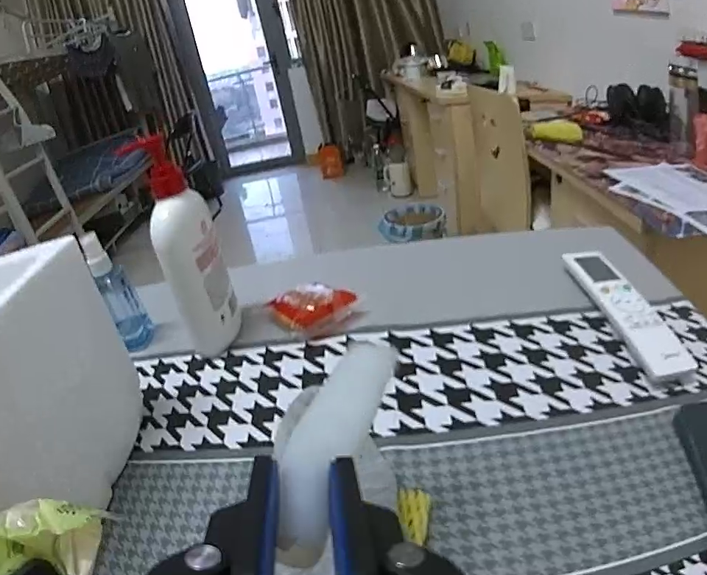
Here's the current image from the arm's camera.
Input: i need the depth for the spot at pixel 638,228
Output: 0.556 m from the camera.
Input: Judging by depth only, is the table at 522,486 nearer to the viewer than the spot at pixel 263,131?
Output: Yes
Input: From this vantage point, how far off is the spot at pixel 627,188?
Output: The depth is 0.635 m.
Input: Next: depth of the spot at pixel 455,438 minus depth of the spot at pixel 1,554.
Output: The gap is 0.164 m.
